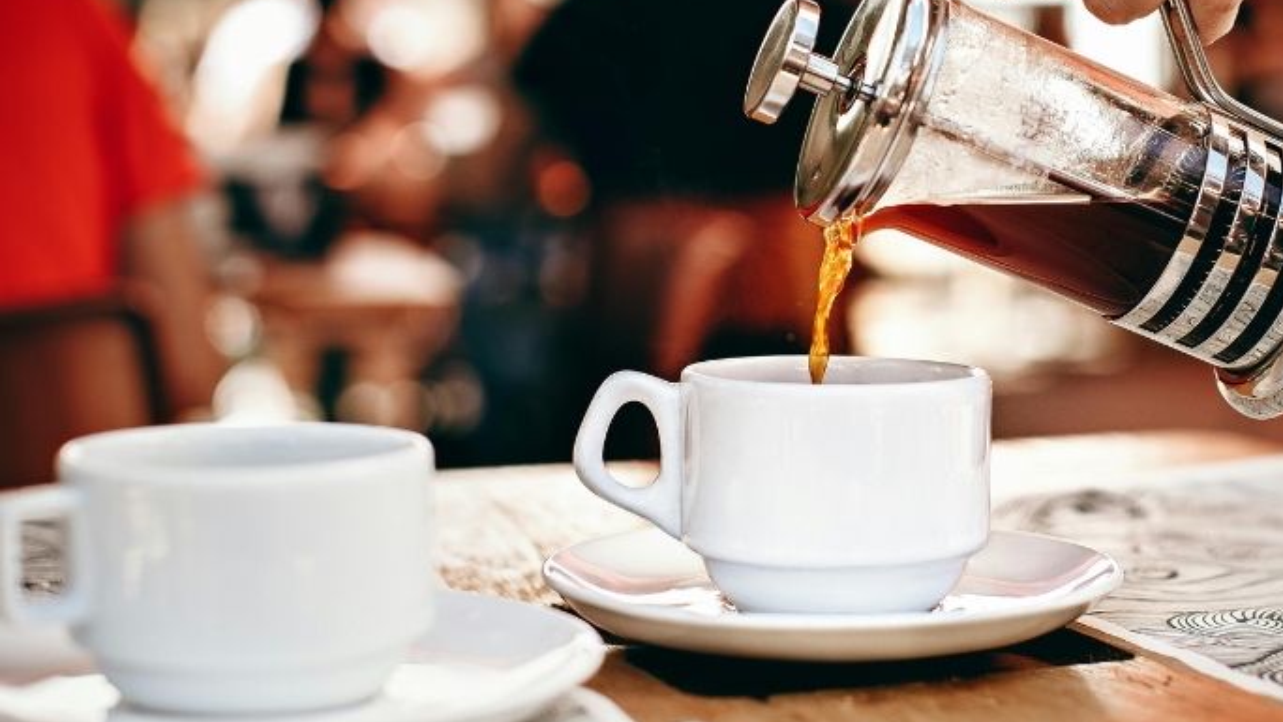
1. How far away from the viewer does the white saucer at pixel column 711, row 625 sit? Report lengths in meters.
I'd estimate 0.607m.
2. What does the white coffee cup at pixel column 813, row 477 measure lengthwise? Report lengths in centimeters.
I'd say 10.7cm.
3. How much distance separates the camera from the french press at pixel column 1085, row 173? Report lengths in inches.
Its depth is about 25.6in.
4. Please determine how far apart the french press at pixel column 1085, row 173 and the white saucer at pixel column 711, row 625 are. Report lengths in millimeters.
It's about 155mm.
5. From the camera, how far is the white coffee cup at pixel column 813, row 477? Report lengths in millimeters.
It's 625mm away.
